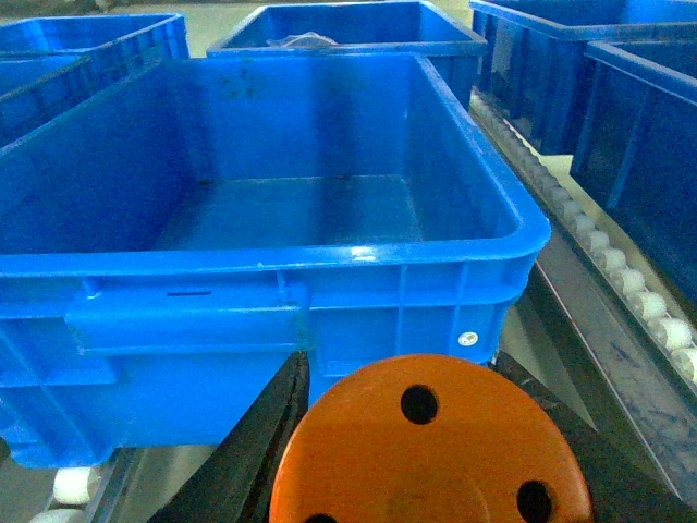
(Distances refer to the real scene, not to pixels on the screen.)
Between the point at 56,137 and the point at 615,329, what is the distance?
18.63 inches

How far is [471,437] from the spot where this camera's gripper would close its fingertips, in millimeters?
39

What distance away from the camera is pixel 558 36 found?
559 millimetres

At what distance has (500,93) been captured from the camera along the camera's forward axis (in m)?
0.82

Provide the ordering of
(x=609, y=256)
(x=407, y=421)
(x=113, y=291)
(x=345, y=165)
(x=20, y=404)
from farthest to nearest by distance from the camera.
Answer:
(x=345, y=165) → (x=609, y=256) → (x=20, y=404) → (x=113, y=291) → (x=407, y=421)

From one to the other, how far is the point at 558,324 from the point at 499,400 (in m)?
0.35

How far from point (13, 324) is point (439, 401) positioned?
0.736 feet

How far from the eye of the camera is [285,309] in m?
0.19

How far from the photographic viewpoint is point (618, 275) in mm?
450

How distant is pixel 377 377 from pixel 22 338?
0.22 meters

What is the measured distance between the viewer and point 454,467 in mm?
60

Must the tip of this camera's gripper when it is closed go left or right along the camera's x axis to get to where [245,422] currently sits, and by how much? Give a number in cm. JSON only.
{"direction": "left", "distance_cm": 2.8}

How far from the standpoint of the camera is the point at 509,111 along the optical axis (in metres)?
0.78

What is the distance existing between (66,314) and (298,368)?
143 mm

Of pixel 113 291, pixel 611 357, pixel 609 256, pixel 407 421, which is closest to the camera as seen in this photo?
pixel 407 421

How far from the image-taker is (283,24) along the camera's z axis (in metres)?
0.90

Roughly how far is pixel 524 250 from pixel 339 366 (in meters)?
0.11

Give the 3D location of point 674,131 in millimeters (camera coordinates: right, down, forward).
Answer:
(306, -135, 415)

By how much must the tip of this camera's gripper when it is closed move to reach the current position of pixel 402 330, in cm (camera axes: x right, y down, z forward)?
(1.4, 0.6, 11.3)

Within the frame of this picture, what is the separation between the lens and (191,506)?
61mm

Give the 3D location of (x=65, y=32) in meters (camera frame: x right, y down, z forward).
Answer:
(-0.611, -0.506, 0.913)

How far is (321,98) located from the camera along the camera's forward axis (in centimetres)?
55.0

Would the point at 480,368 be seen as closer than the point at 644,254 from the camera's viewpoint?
Yes

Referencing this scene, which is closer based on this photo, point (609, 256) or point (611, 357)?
point (611, 357)

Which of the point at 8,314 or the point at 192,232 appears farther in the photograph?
the point at 192,232

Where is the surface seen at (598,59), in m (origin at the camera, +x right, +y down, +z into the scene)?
(0.292, -0.256, 0.520)

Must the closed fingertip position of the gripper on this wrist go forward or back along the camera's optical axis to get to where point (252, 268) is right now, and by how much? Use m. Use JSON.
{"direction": "forward", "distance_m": 0.078}
